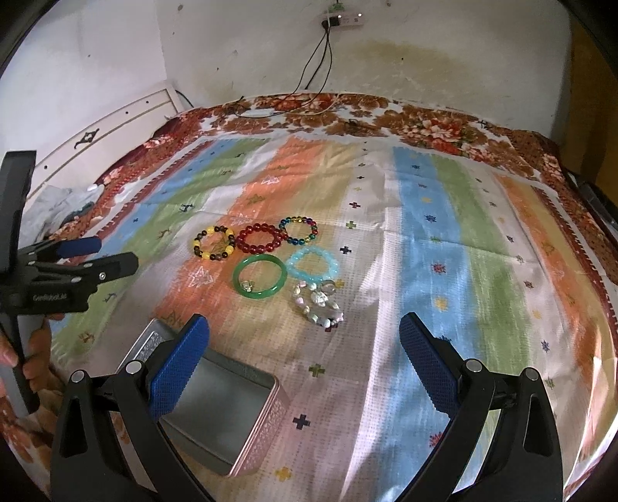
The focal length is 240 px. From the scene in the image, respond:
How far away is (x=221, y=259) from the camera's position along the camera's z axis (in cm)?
34.7

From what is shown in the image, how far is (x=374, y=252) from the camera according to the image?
13.23 inches

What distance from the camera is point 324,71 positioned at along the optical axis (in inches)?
32.16

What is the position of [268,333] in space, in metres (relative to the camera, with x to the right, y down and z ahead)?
(-0.046, 0.092, 0.258)

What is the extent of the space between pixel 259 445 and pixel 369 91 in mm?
1145

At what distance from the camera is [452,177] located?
0.50 metres

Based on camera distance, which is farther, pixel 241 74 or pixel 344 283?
pixel 241 74

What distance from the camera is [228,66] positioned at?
0.86 m

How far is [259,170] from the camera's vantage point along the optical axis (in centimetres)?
54.5

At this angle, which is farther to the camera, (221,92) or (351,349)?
(221,92)

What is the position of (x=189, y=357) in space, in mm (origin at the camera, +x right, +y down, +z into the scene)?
(-51, 44, 85)

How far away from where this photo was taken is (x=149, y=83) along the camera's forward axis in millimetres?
810

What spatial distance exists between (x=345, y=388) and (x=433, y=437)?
110 millimetres

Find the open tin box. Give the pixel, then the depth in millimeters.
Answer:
(216, 409), 189 millimeters

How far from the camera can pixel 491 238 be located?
349 millimetres

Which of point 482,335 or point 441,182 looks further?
point 441,182

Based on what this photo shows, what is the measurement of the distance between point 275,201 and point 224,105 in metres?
0.90

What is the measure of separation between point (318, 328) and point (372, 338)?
6.3cm
